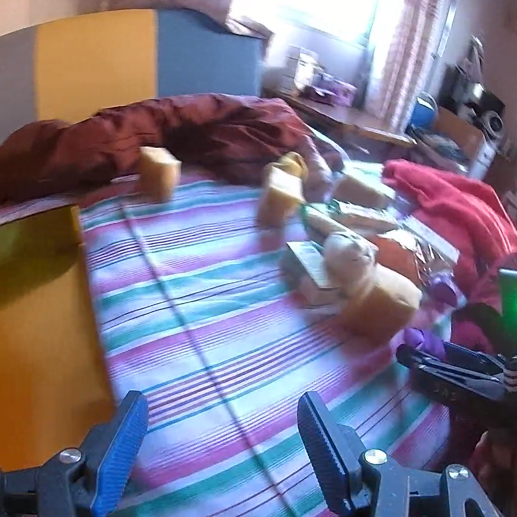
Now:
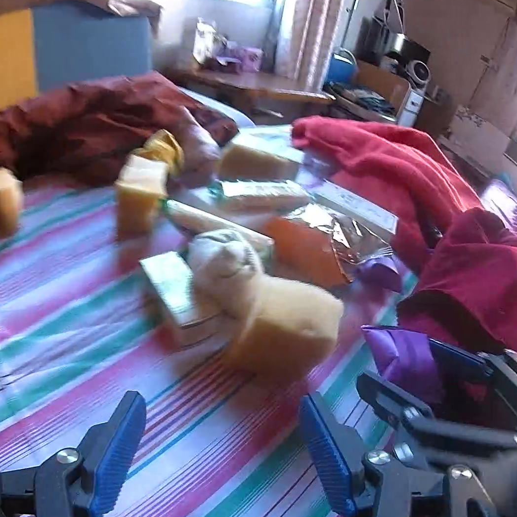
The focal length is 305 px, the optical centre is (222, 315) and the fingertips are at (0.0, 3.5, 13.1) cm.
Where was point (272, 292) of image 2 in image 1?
[383, 274]
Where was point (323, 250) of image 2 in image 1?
[409, 261]
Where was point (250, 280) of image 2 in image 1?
[368, 266]
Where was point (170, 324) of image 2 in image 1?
[304, 289]
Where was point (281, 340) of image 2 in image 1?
[386, 305]
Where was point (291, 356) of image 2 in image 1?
[388, 320]
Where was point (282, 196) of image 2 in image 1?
[380, 221]
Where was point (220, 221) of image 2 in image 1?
[342, 227]
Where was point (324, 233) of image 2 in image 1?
[410, 250]
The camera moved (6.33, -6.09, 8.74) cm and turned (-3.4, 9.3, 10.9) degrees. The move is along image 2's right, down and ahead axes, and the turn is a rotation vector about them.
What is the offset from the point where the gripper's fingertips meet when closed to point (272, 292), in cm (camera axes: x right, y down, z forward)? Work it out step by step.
Same point in image 1: (383, 274)
Lens distortion: too large to triangulate
Estimated depth ≈ 17.2 cm
Right of the camera = (x − centre x) × depth / focal length = (272 − 222) × 17.2 / 305 = 2.8 cm
Down from the camera = (y − centre y) × depth / focal length = (292 − 315) × 17.2 / 305 = -1.3 cm
From the fingertips = (right, down, depth) − fingertips = (2.8, -1.3, 17.2) − (0.0, 3.5, 13.1) = (2.8, -4.8, 4.1) cm
Between the fingers? no
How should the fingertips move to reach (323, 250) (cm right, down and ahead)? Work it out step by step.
Same point in image 1: (409, 261)
Lens distortion: too large to triangulate
Estimated depth ≈ 23.0 cm
Right of the camera ≈ 8.1 cm
Down from the camera ≈ -5.2 cm
From the fingertips = (right, down, depth) − fingertips = (8.1, -5.2, 23.0) − (0.0, 3.5, 13.1) = (8.1, -8.7, 9.9) cm
Between the fingers? no
